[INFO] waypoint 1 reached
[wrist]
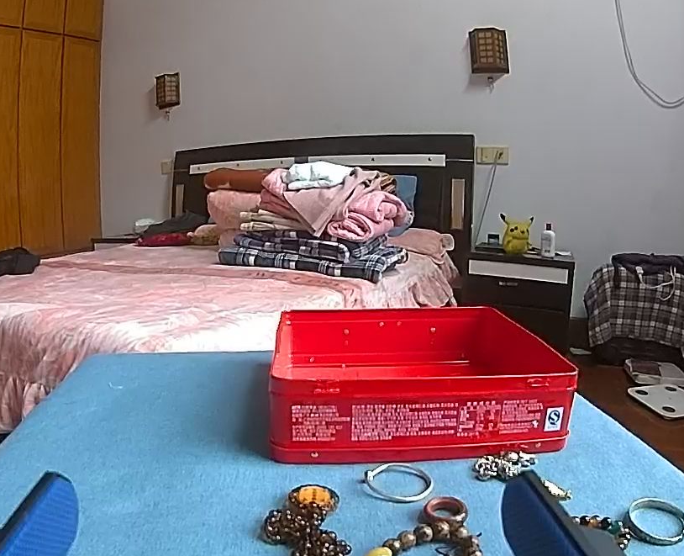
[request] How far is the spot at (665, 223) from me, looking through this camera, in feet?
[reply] 7.2
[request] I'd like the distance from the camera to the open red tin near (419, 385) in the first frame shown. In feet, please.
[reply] 1.2
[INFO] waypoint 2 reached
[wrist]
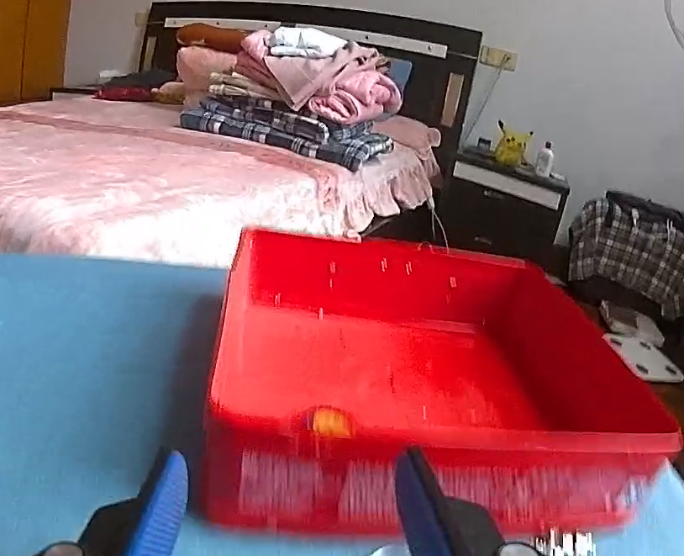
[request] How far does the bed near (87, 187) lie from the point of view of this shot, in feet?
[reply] 2.5
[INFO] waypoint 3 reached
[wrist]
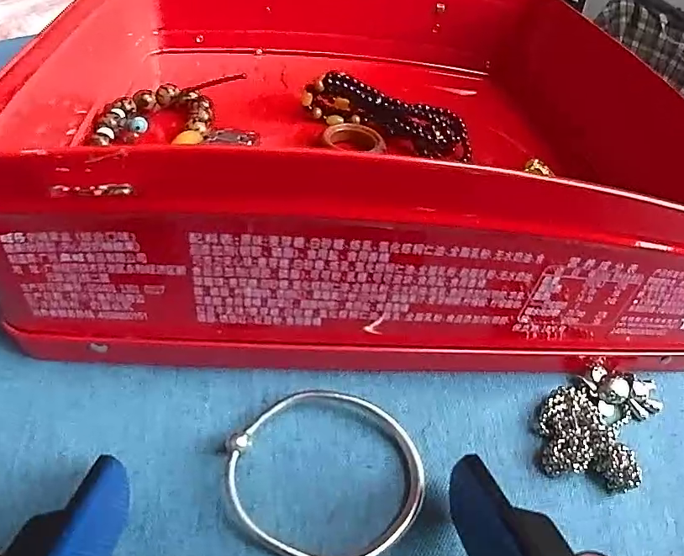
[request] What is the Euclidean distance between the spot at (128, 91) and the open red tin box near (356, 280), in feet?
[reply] 0.6
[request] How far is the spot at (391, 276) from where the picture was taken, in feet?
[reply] 0.4
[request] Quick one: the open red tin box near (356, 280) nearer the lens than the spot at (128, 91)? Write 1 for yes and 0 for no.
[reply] 1
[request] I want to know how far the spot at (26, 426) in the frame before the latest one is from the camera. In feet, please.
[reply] 0.8
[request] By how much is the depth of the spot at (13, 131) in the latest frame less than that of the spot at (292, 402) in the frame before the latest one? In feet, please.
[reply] 0.6
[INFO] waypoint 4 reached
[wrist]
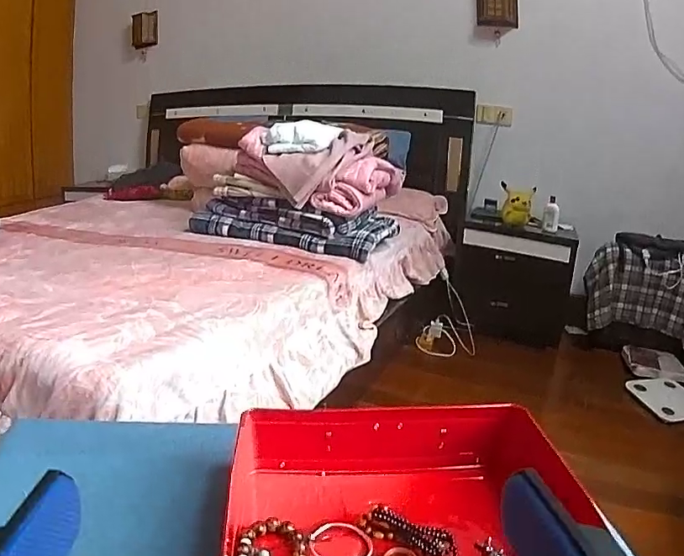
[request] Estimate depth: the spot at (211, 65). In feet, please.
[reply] 9.2
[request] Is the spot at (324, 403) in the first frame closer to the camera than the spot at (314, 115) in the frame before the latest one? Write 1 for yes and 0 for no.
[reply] 0
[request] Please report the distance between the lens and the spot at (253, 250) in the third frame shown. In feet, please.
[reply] 0.3
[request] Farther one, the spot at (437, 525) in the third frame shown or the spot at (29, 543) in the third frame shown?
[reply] spot at (437, 525) in the third frame shown
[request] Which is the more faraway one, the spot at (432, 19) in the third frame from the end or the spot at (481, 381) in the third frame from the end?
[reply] spot at (432, 19) in the third frame from the end
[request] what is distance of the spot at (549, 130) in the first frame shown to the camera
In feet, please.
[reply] 7.8
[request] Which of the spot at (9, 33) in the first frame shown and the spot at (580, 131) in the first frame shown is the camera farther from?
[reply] spot at (9, 33) in the first frame shown
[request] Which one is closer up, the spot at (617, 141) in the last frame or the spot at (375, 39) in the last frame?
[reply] spot at (617, 141) in the last frame
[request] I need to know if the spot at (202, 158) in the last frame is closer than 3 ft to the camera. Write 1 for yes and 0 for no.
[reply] 0
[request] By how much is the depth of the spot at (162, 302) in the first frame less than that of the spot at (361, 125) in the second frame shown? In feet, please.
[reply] 1.1
